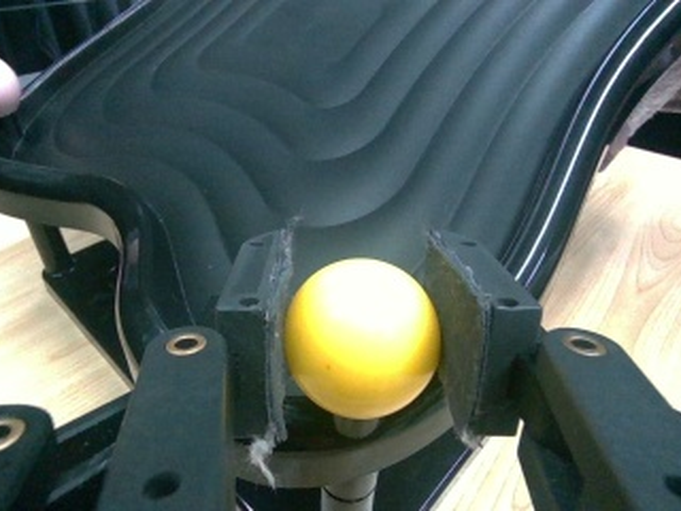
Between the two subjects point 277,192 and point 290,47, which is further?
point 290,47

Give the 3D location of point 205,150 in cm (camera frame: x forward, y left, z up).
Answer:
(18.9, 5.6, 4.4)

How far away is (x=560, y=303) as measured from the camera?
11.75 inches

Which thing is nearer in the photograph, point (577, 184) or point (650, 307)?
point (577, 184)

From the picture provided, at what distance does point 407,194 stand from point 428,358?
84mm

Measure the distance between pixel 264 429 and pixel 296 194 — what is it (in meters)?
0.107

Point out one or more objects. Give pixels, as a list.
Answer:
- yellow ball (360,337)

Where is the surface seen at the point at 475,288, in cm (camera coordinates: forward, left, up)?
(7.9, -2.3, -0.6)

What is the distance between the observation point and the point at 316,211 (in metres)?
0.165

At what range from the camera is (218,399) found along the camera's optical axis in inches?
2.34

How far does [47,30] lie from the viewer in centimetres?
167.4

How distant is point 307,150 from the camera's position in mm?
179

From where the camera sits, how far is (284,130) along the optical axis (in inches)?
7.34

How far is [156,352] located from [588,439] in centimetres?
5.9

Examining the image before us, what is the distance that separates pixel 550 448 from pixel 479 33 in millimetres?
176

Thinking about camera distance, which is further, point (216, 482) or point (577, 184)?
point (577, 184)

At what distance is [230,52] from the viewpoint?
21.8 cm

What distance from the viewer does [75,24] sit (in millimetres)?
1724
